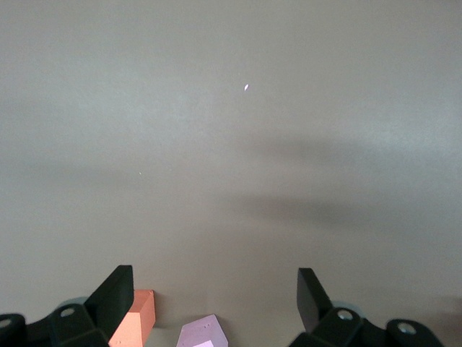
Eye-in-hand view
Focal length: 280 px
<question>Should the end effector go left or right so it's aligned with the orange block located at (132,332)? Answer in a sentence.</question>
<answer>Compared with the jaws, the orange block located at (132,332) is off to the left.</answer>
<question>State the up/down offset of the orange block located at (132,332) from the gripper's pointing line in the gripper's own frame. Report lengths in centimeters. No need to be exact. Answer in a sentence.</question>
<answer>Viewed through the wrist-mounted camera, the orange block located at (132,332) is displaced vertically from the gripper's boresight by 19 cm down.</answer>
<question>how far is the lilac block located at (203,332) off the gripper centerline, left or right in centimeters? No need to be exact. Answer in a sentence.</question>
<answer>Measured left/right from the fingertips, the lilac block located at (203,332) sits 4 cm left.</answer>
<question>What is the forward (approach-axis) distance from the jaw tips to the orange block located at (132,332) in centimeters? No need to be exact. Answer in a sentence.</question>
<answer>Measured along the approach axis, the fingertips are short of the orange block located at (132,332) by 23 cm.</answer>
<question>How far forward until the jaws are level with the lilac block located at (203,332) in centimeters? No need to be exact. Answer in a sentence.</question>
<answer>The forward offset of the lilac block located at (203,332) from the gripper's fingertips along the approach axis is 25 cm.</answer>
